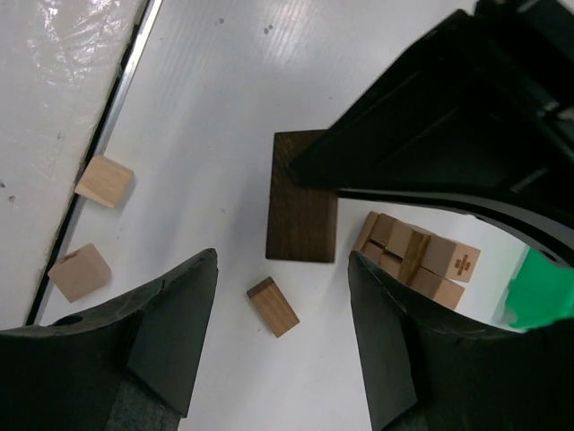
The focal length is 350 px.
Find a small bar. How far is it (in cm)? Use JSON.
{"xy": [273, 306], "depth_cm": 35.8}
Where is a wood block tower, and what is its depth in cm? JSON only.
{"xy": [417, 256], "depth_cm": 31.0}
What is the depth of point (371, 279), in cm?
10.6
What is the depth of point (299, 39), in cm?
31.7
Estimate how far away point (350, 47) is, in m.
0.335
